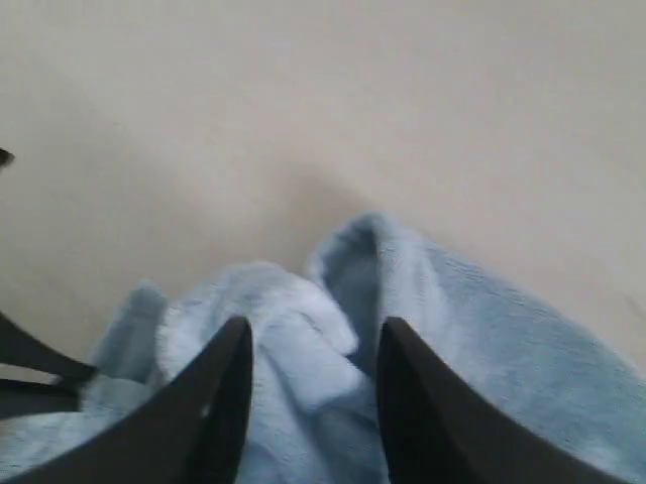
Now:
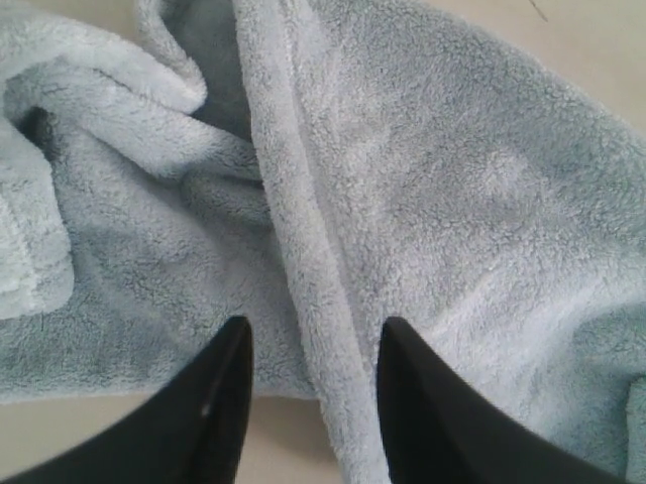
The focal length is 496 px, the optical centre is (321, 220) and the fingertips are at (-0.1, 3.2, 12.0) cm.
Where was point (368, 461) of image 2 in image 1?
out of view
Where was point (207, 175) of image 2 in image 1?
[339, 410]
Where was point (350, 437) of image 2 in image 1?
out of view
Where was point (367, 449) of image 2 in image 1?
out of view
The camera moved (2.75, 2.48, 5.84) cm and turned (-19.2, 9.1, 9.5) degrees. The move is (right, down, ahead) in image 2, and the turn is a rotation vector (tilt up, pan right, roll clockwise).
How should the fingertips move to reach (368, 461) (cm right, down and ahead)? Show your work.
In image 1: out of view, so can't triangulate
Depth: about 16.9 cm
Right of the camera = (x - centre x) * depth / focal length = (368 - 321) * 16.9 / 496 = 1.6 cm
Down from the camera = (y - centre y) * depth / focal length = (461 - 220) * 16.9 / 496 = 8.2 cm
Offset = (right, down, depth) - fingertips = (1.6, 8.2, 16.9) - (-0.1, 3.2, 12.0) = (1.7, 5.0, 4.9) cm
Between the fingers? no
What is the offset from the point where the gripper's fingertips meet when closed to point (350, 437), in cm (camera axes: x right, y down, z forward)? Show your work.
In image 1: out of view, so can't triangulate
Depth: about 16.8 cm
Right of the camera = (x - centre x) * depth / focal length = (350 - 321) * 16.8 / 496 = 1.0 cm
Down from the camera = (y - centre y) * depth / focal length = (437 - 220) * 16.8 / 496 = 7.4 cm
Offset = (right, down, depth) - fingertips = (1.0, 7.4, 16.8) - (-0.1, 3.2, 12.0) = (1.1, 4.2, 4.8) cm
Between the fingers? no
